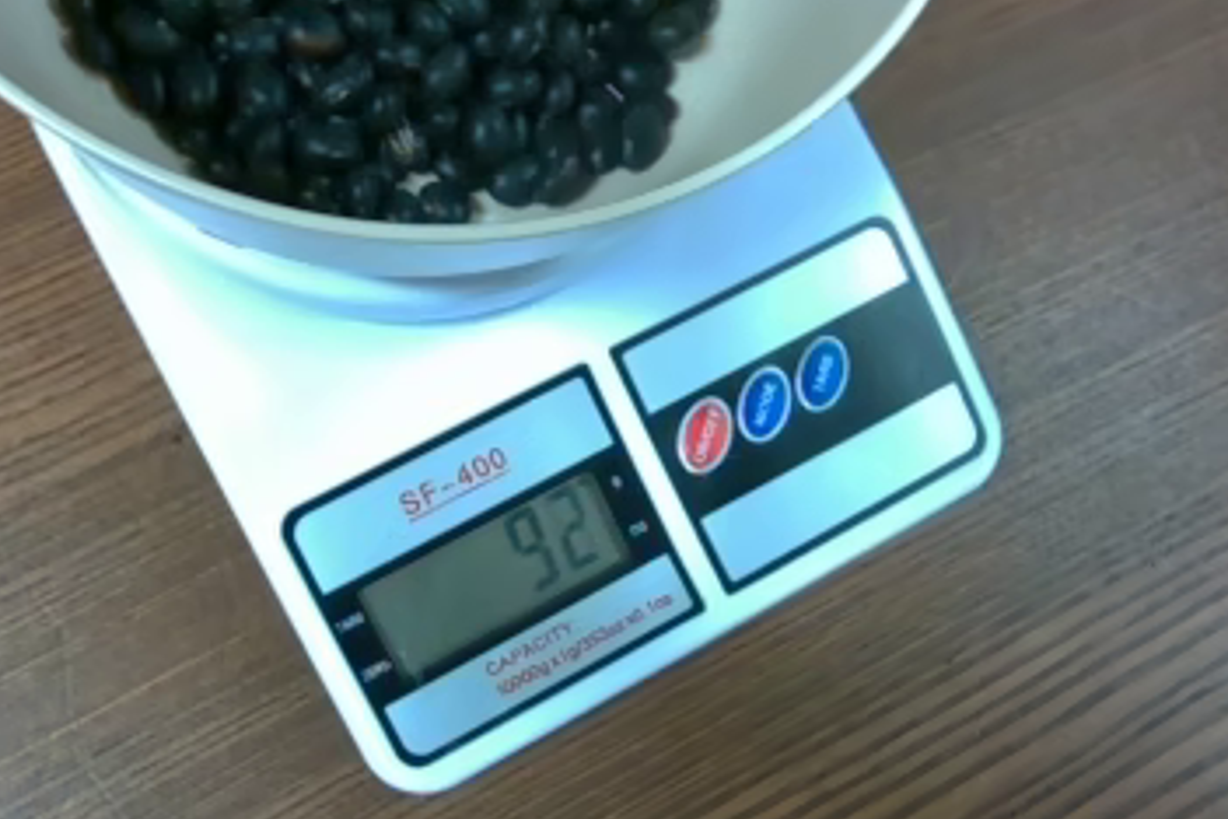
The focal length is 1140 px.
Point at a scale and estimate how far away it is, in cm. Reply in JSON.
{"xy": [544, 484], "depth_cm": 22.5}
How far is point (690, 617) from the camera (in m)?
0.232
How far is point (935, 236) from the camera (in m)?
0.265
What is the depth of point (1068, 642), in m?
0.262
